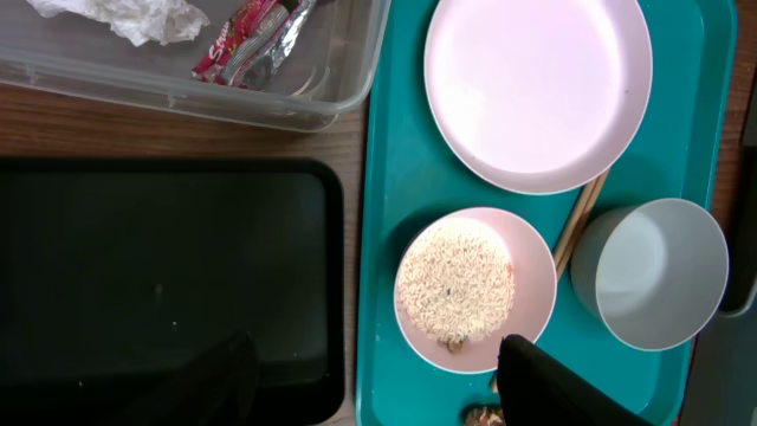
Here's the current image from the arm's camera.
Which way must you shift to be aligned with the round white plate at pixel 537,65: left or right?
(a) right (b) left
a

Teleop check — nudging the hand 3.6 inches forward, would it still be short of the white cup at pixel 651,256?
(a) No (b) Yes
b

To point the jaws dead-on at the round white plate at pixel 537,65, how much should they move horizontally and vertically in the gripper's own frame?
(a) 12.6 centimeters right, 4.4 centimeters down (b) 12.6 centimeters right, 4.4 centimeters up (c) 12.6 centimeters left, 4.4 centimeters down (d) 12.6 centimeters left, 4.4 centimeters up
b

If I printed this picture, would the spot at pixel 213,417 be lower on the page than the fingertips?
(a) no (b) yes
b

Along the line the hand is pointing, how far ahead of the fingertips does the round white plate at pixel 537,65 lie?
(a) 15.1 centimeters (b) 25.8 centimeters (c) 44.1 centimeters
b

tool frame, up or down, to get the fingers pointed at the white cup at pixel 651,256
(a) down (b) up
a

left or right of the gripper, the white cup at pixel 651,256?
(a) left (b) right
b

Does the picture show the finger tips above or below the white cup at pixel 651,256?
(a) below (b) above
a

